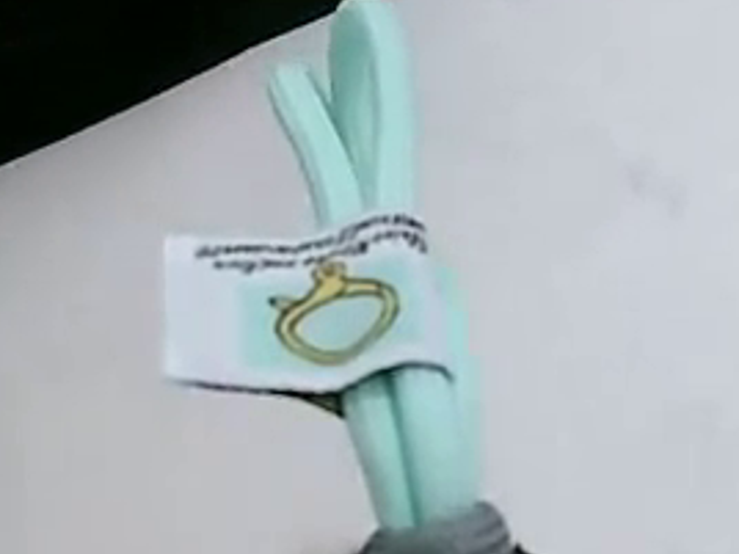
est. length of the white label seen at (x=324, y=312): 3.0 centimetres.
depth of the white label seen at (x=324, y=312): 13.9 centimetres.
